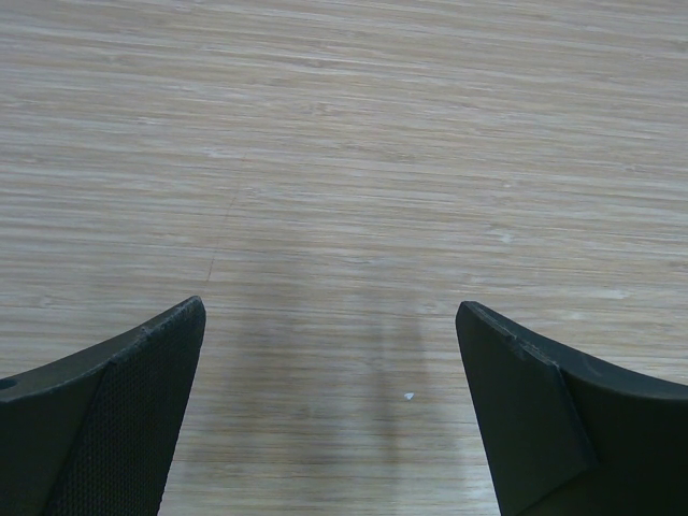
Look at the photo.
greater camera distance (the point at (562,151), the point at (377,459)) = The point at (562,151).
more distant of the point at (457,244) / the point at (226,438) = The point at (457,244).
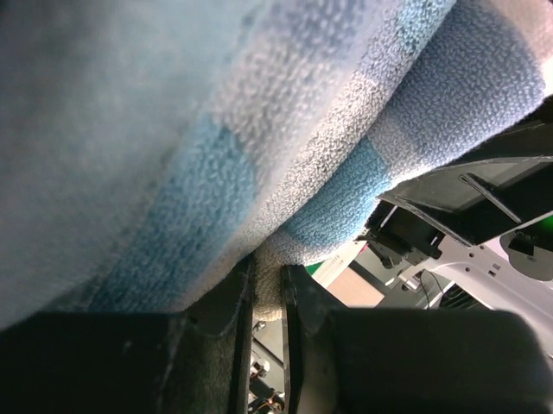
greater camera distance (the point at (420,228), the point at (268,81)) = The point at (420,228).
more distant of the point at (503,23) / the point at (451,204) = The point at (451,204).
